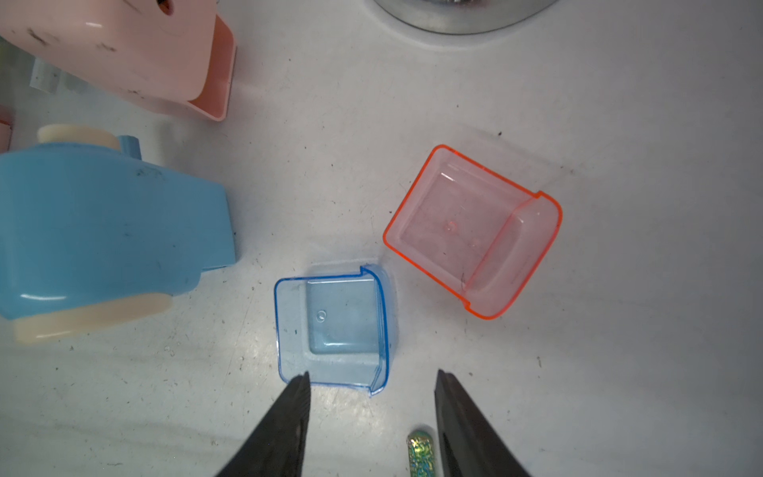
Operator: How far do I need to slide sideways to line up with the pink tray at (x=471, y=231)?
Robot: right by 2.1 inches
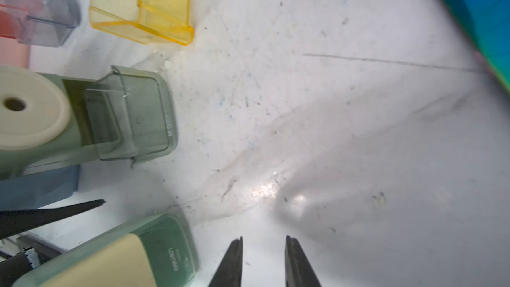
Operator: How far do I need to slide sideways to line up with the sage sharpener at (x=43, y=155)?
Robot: left by 5.9 inches
